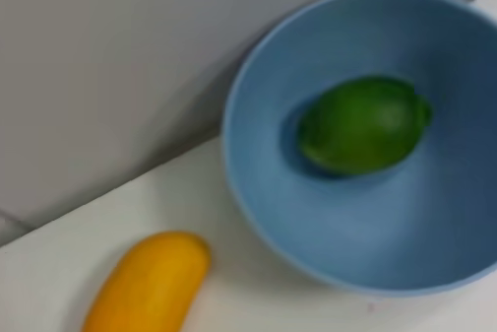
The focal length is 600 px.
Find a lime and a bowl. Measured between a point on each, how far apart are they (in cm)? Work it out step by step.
Lime: pixel (367, 122), depth: about 39.2 cm
Bowl: pixel (417, 227), depth: about 42.2 cm
Difference in the image plane: about 8.0 cm
Depth difference = 42.2 - 39.2 = 3.0 cm
Distance = sqrt(difference in the image plane^2 + depth difference^2) = sqrt(8.0^2 + 3.0^2) = 8.5 cm
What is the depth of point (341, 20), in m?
0.407
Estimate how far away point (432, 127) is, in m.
0.439
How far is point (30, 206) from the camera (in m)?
0.465
